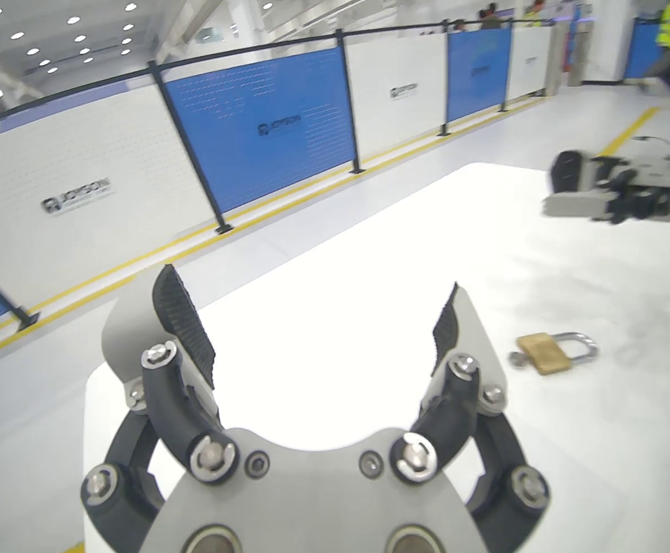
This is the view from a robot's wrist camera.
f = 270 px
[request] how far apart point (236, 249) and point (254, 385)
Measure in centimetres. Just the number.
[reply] 170.6
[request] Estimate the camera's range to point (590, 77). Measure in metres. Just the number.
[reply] 3.769
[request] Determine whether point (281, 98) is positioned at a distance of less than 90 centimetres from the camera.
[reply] No.
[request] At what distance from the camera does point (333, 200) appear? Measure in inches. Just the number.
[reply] 89.0
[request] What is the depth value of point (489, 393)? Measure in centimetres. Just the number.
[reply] 8.3
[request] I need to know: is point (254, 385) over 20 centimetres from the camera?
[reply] Yes.
